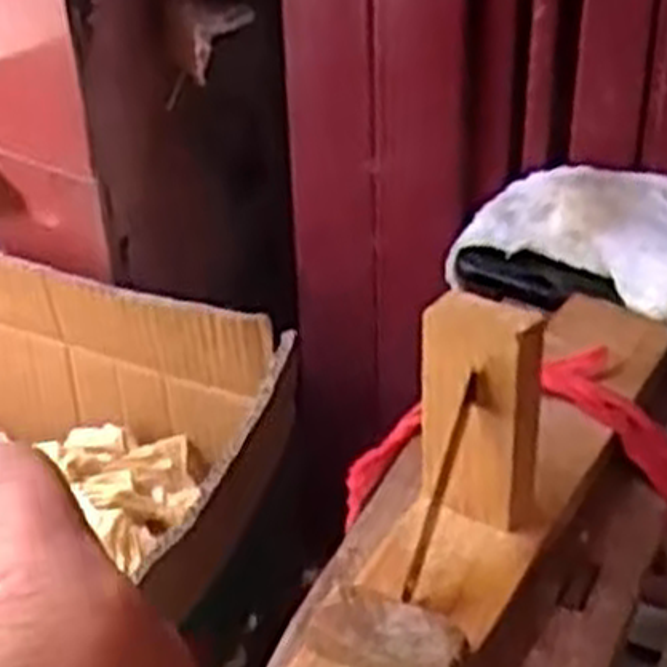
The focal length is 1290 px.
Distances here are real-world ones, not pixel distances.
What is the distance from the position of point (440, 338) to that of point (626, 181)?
25.5 cm

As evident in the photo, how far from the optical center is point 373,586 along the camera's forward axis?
510mm

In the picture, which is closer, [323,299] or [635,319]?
[635,319]

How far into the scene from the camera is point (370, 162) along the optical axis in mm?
802

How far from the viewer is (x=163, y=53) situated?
80.6 centimetres

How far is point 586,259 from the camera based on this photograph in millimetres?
702

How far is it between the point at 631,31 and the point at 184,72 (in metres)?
0.276

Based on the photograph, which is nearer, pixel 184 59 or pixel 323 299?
pixel 184 59

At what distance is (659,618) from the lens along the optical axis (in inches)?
31.89

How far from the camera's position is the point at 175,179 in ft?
2.928

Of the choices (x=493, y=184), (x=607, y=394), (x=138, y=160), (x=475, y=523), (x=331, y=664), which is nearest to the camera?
(x=331, y=664)

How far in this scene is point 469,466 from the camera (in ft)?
1.730

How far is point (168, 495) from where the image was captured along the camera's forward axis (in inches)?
35.69

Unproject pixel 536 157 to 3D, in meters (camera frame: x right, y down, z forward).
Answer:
(0.121, -0.105, 0.761)

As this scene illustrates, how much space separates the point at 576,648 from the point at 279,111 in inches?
17.72

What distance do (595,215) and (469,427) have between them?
22.5 cm

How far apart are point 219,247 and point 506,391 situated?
0.473 metres

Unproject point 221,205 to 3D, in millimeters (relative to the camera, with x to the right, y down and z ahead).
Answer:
(-78, -90, 913)

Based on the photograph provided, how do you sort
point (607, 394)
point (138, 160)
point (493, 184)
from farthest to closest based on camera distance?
point (138, 160) → point (493, 184) → point (607, 394)

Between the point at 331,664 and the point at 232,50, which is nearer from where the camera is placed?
the point at 331,664

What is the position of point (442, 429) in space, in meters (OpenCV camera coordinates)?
(0.044, 0.039, 0.518)

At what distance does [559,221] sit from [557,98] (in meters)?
0.076

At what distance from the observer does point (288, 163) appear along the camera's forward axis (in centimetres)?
87.7
